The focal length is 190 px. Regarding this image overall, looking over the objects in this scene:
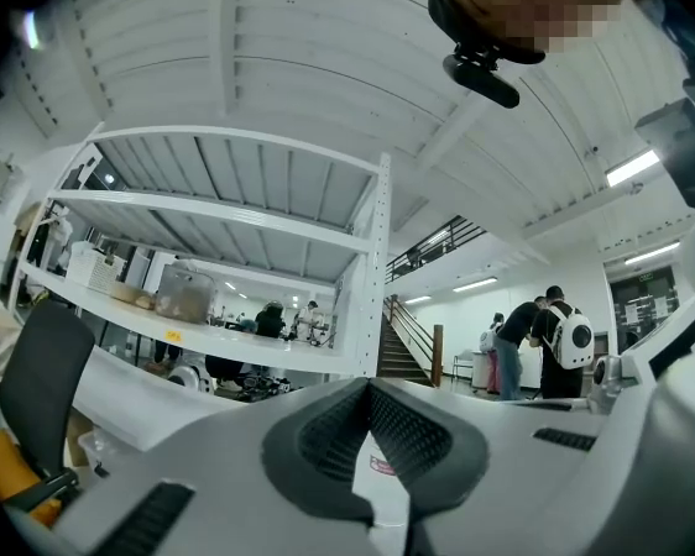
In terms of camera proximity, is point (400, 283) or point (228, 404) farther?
point (400, 283)

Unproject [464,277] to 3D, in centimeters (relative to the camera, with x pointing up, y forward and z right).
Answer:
(4.1, 403.1, 283.2)

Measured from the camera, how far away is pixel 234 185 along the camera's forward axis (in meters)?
1.014

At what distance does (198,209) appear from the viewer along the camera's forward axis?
0.543 metres

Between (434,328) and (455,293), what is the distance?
4.832 ft

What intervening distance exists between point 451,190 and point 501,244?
1652mm

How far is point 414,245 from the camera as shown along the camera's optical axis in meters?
4.993

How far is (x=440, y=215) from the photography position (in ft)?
12.619

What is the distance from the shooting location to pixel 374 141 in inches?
62.26

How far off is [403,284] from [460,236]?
1.984 m

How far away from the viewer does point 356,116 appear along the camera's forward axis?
4.498 feet

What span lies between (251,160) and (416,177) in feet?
4.860

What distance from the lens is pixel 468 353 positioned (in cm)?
342.3

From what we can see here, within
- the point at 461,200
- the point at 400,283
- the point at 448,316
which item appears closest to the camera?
the point at 461,200

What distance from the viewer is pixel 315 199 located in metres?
1.079

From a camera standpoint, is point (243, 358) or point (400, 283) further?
point (400, 283)

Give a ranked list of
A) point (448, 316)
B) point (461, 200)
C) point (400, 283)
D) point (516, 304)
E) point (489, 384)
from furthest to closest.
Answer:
point (400, 283), point (448, 316), point (516, 304), point (489, 384), point (461, 200)

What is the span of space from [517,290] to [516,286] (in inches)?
4.35

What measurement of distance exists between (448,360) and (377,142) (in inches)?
182.71

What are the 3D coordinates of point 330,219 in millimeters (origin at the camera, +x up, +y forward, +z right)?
(399, 1246, -116)

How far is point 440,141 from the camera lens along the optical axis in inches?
49.74

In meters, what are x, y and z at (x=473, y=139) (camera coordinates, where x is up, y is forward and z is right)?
(1.299, 1.268, 1.103)

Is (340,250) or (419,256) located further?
(419,256)
